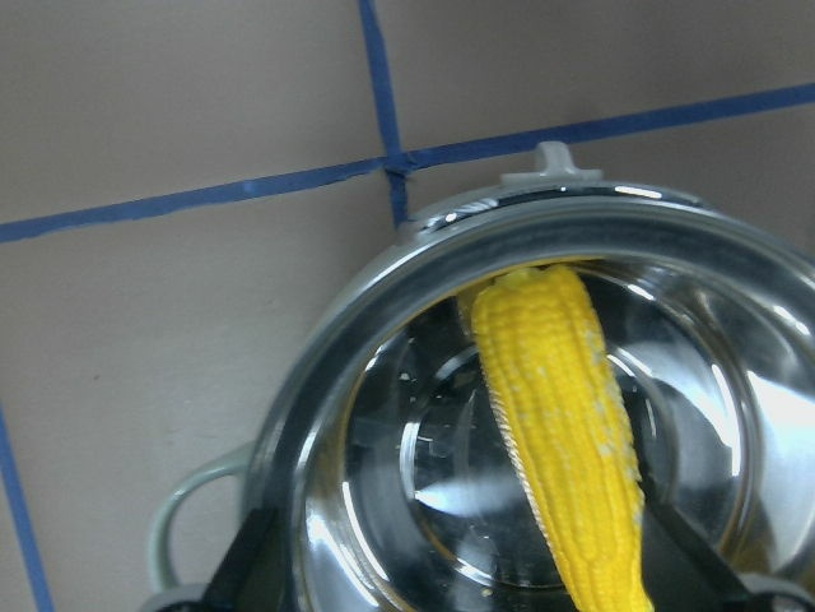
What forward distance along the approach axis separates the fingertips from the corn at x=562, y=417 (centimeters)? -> 7.8
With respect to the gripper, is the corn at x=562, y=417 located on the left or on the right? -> right
